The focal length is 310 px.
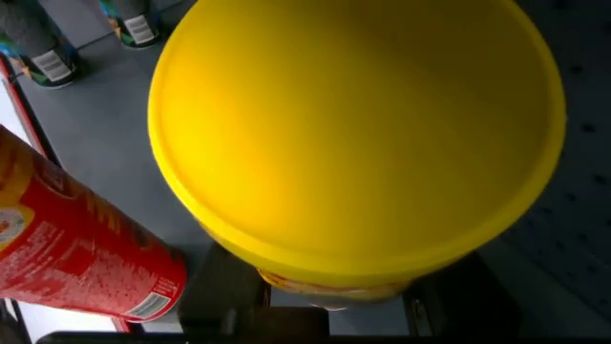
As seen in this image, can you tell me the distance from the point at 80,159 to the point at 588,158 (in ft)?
1.490

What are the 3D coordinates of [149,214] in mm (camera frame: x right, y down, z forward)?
(-154, 40, 312)

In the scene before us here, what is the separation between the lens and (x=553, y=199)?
0.745ft

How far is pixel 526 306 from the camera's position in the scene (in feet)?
0.850

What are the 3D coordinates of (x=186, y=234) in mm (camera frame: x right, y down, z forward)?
(-112, 58, 299)

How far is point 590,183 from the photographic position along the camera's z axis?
0.657ft

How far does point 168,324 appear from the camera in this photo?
0.256 m

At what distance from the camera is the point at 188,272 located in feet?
0.920

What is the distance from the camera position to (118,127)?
376 millimetres

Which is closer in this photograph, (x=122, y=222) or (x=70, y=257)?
(x=70, y=257)

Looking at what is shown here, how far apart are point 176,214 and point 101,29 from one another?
37.0 cm

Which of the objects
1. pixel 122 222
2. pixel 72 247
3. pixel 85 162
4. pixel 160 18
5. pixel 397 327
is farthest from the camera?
pixel 160 18

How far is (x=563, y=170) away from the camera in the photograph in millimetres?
209

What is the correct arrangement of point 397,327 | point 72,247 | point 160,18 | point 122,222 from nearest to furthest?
point 72,247 < point 122,222 < point 397,327 < point 160,18

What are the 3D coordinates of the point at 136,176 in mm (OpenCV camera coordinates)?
(-181, 2, 338)

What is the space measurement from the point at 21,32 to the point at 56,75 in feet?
0.184

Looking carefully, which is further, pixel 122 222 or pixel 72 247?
pixel 122 222

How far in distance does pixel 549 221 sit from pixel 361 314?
0.535 feet

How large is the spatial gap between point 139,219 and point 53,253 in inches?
6.77

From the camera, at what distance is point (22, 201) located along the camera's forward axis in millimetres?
128

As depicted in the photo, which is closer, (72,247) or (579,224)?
(72,247)

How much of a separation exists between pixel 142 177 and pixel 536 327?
0.388 meters

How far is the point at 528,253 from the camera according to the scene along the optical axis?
276mm
